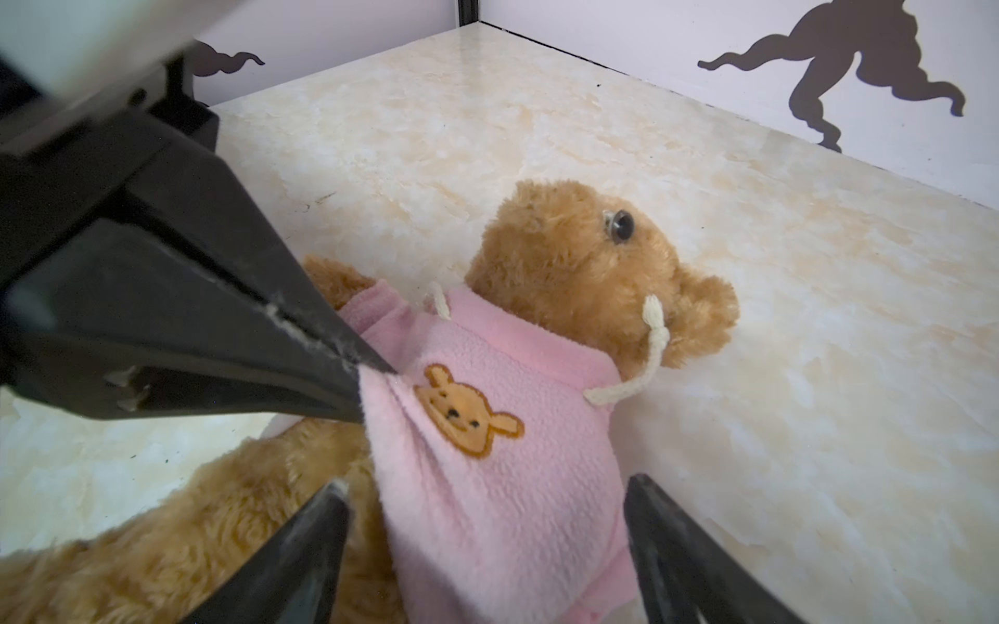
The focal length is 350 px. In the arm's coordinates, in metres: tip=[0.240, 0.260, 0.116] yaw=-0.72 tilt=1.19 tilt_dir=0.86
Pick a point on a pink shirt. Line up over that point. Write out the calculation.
Pink shirt: at (502, 486)
Where the gripper would land: (481, 495)
Offset right in the picture ≈ 0.006 m
Offset up in the picture ≈ 0.002 m
Picture right, in the arm's axes = (cos(yaw), sin(yaw)) = (cos(-0.72), sin(-0.72)) = (0.752, -0.659)
Picture up, in the arm's axes = (-sin(yaw), cos(yaw)) = (0.659, 0.752)
Move = offset right · picture right + offset up · picture up = 0.006 · (0.752, -0.659) + 0.002 · (0.659, 0.752) = (0.006, -0.002) m
Target = tip + move = (0.240, 0.260) + (0.006, -0.002) = (0.246, 0.258) m
Length of the move = √(0.006² + (-0.002)²) = 0.006 m
Lined up before the move (within 0.02 m)? 0.006 < 0.02, so yes
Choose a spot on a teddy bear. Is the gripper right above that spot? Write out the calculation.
Teddy bear: at (584, 271)
Where the gripper would land: (481, 495)
Offset right in the picture ≈ 0.046 m
Offset up in the picture ≈ 0.087 m
Picture right, in the arm's axes = (cos(yaw), sin(yaw)) = (cos(-0.72), sin(-0.72)) = (0.752, -0.659)
Picture up, in the arm's axes = (-sin(yaw), cos(yaw)) = (0.659, 0.752)
Move = offset right · picture right + offset up · picture up = 0.046 · (0.752, -0.659) + 0.087 · (0.659, 0.752) = (0.092, 0.035) m
Target = tip + move = (0.240, 0.260) + (0.092, 0.035) = (0.332, 0.295) m
Length of the move = √(0.092² + 0.035²) = 0.098 m
Lined up (within 0.02 m)? 0.098 ≥ 0.02, so no
